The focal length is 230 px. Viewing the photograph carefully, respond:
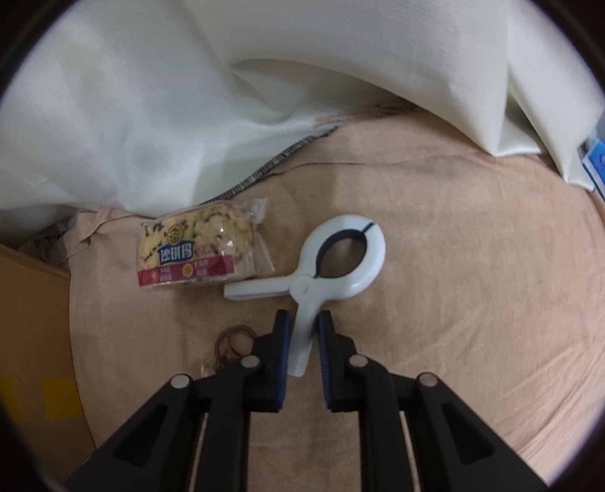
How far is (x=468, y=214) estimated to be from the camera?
11.9cm

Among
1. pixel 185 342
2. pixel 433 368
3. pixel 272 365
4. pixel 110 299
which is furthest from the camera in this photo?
pixel 110 299

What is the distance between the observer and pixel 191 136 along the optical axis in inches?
5.71

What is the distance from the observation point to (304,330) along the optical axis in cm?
10.9

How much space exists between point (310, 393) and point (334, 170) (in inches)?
5.24

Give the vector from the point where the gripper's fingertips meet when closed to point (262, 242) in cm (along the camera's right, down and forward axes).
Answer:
(-2.6, -4.4, 0.2)

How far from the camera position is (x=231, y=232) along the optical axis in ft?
0.362

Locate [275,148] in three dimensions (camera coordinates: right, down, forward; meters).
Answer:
(-0.021, -0.076, 0.152)

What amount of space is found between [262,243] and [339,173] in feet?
0.213

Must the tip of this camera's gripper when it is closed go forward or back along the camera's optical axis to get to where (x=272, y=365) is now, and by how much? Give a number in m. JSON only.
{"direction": "back", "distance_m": 0.052}

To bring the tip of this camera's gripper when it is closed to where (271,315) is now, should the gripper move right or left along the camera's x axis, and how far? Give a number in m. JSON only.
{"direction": "left", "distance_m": 0.020}

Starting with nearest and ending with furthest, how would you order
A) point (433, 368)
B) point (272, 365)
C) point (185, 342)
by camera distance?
point (272, 365)
point (433, 368)
point (185, 342)

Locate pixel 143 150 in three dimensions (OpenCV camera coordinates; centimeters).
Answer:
(-12.5, -8.0, 13.3)

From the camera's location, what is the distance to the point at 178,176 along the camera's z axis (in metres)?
0.158

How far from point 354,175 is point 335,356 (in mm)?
107

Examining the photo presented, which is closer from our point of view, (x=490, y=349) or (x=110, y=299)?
(x=490, y=349)

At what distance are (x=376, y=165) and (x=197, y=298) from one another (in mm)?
142

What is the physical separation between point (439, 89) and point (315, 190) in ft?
0.309

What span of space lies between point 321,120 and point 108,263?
223 millimetres

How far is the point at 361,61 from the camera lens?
6.9 centimetres

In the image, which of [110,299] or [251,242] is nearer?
[251,242]

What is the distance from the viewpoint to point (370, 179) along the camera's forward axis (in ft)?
0.444

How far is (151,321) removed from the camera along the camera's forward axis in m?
0.136

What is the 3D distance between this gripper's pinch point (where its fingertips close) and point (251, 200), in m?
0.082

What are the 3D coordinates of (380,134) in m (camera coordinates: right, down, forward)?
(0.052, -0.083, 0.139)

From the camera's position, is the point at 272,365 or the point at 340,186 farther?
the point at 340,186

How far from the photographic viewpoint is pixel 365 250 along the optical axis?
119 mm
